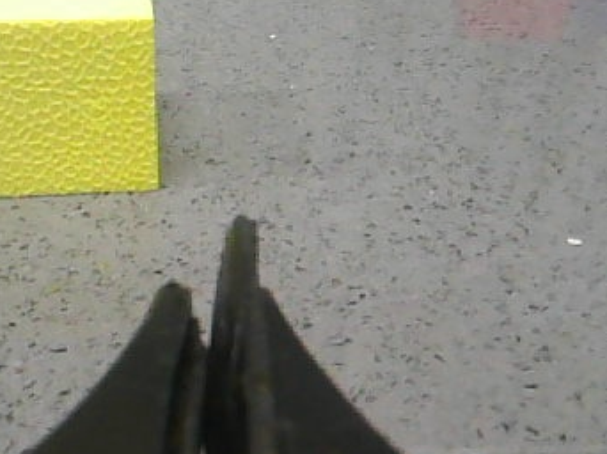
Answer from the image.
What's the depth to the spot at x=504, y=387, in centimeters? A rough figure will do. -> 22 cm.
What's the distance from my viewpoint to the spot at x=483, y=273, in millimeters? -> 253 mm.
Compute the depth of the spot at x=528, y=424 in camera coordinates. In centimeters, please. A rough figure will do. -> 21 cm.
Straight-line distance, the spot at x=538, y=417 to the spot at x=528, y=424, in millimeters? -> 4 mm.
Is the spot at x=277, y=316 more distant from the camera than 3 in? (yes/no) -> Yes.
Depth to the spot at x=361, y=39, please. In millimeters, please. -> 396 mm.
